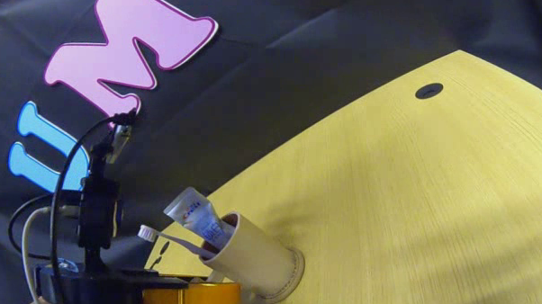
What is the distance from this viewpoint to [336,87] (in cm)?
59.0

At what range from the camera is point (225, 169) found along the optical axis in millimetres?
739

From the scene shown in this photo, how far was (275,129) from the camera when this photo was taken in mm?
665

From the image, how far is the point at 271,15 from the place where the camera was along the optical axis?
1.616 feet

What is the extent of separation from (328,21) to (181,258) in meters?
0.676

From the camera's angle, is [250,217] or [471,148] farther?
[250,217]

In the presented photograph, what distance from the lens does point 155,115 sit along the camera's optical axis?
62.8cm

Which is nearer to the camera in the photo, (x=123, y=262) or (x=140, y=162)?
(x=140, y=162)

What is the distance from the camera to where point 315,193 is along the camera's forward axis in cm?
43.4

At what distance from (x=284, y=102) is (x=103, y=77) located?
41.1 cm

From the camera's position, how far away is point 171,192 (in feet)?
2.601

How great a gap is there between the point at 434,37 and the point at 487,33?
132mm

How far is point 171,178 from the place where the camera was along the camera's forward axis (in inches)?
29.70

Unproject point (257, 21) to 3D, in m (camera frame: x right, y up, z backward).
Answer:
(-0.032, 0.286, -0.501)

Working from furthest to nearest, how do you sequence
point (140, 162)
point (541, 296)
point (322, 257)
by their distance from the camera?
point (140, 162) → point (322, 257) → point (541, 296)

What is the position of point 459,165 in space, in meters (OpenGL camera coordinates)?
(0.205, -0.005, -0.273)

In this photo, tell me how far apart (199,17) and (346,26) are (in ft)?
0.887

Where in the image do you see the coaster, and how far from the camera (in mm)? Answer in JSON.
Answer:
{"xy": [293, 280], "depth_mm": 312}
